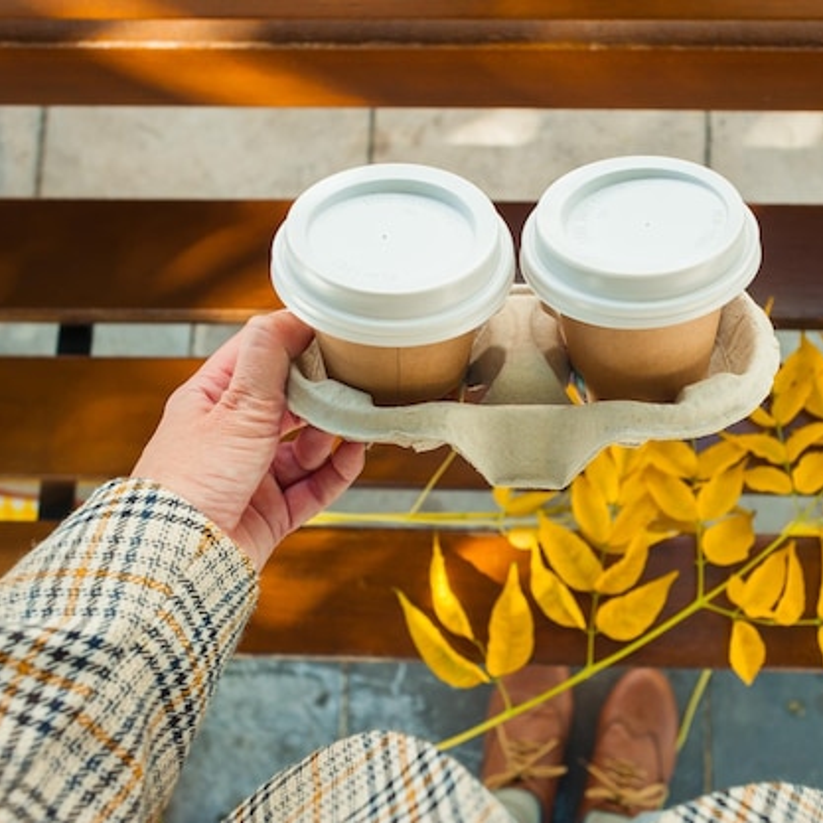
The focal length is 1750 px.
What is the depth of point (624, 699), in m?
1.218
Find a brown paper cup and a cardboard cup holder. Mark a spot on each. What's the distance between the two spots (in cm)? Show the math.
Brown paper cup: pixel (640, 358), depth ≈ 72.4 cm
Cardboard cup holder: pixel (541, 405), depth ≈ 76.9 cm
Offset across the image ≈ 4.5 cm
Depth offset = 76.9 - 72.4 = 4.5 cm
Straight-line distance = sqrt(offset across the image^2 + depth offset^2) = sqrt(4.5^2 + 4.5^2) = 6.4 cm
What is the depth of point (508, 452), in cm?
77.4
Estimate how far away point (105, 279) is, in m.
1.022
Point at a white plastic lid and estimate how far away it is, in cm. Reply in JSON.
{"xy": [393, 255], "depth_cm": 67.8}
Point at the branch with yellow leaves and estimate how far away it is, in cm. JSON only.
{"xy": [701, 494], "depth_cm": 95.2}
